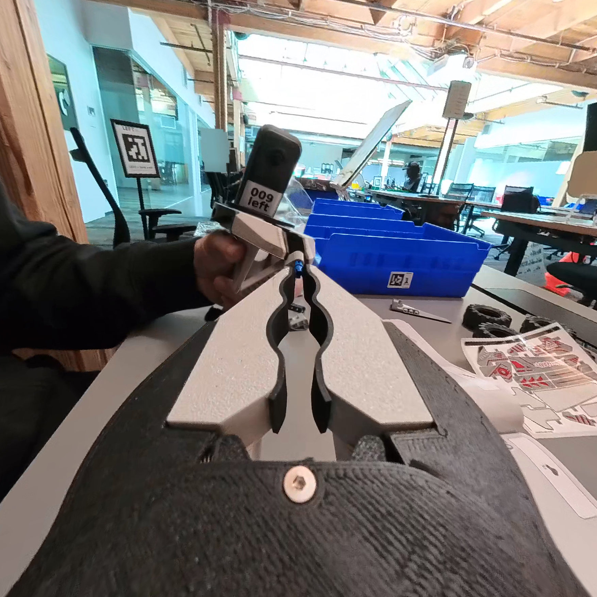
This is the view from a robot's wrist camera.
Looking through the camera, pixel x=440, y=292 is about 48 centimeters away.
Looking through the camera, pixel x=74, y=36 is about 347 centimeters away.
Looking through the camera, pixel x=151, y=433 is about 6 centimeters away.
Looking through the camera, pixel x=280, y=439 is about 20 centimeters away.
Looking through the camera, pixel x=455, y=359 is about 32 centimeters away.
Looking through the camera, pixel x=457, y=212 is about 335 centimeters away.
